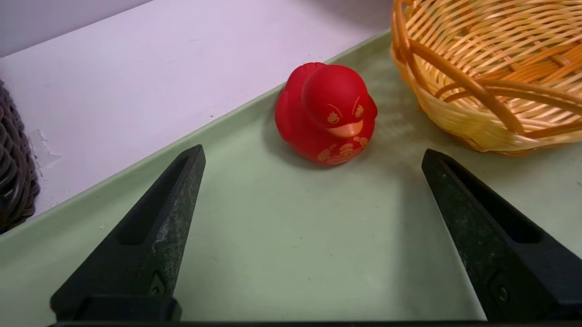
* **3D distance between the spot at pixel <239, 264> and the spot at pixel <139, 50>:** 17.0 centimeters
* **camera-to-spot at pixel <168, 217> distance:** 8.3 centimeters
* **depth reading for the spot at pixel <139, 50>:** 20.3 centimeters
* **depth at the spot at pixel <239, 264>:** 11.9 centimeters
* **the spot at pixel <145, 32> distance from lens:** 21.4 centimeters
* **the spot at pixel <183, 89> vs the spot at pixel <345, 267> depth delta:** 6.3 centimeters
